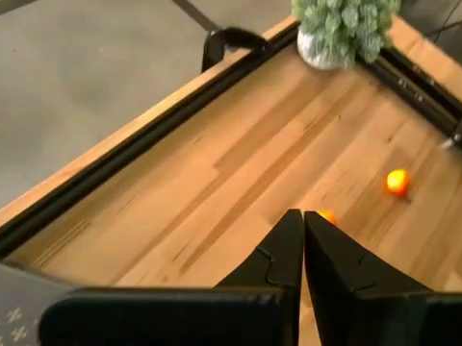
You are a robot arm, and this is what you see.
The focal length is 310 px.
Input: how far forward must the claw go to be level with the orange fruit at column 398, row 181
I need it in inches.
Output: 12.5
Input: if the hand moves 20 inches straight ahead, does it still fall short of the black frame rail at column 109, row 173
Write 1 for yes and 0 for no.
Output: 0
Input: Does the end effector have to travel left to line up with the black frame rail at column 109, row 173? Write 1 for yes and 0 for no.
Output: 1
Input: Would lining up on the orange fruit at column 398, row 181 mean heading right? Write 1 for yes and 0 for no.
Output: 1
